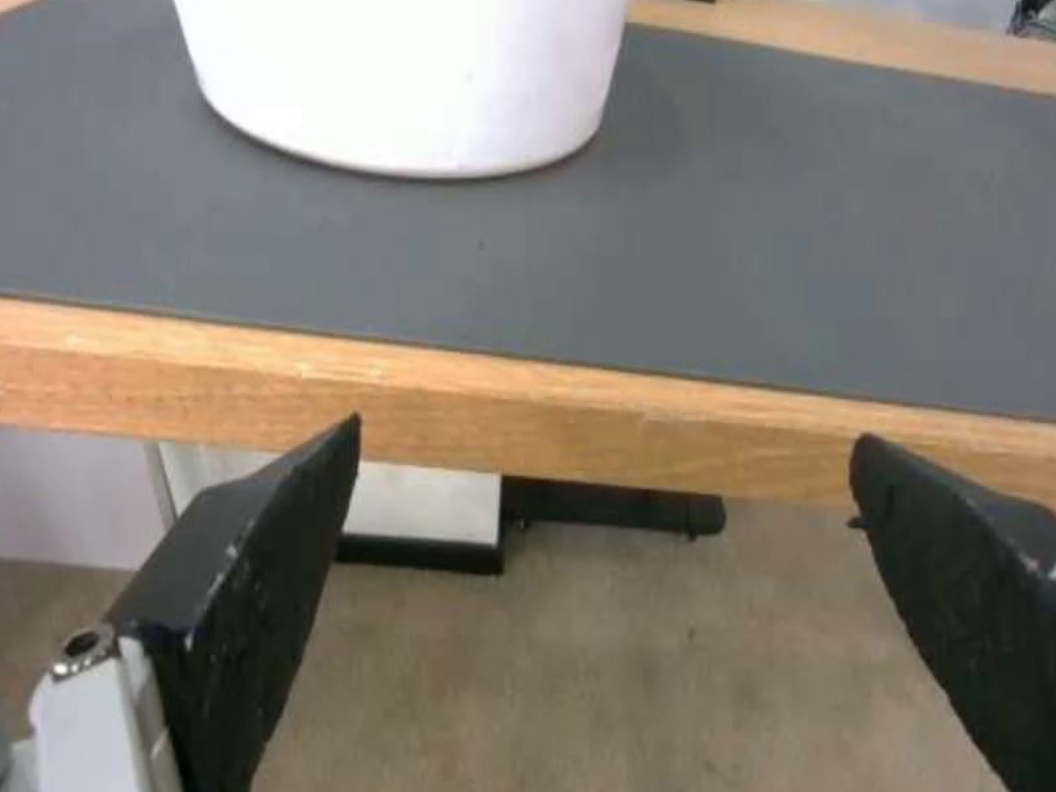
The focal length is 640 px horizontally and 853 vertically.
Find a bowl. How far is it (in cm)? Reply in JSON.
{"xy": [404, 67], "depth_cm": 21.7}
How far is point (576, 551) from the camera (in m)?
1.215
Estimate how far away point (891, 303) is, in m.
0.235
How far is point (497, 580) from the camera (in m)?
1.152
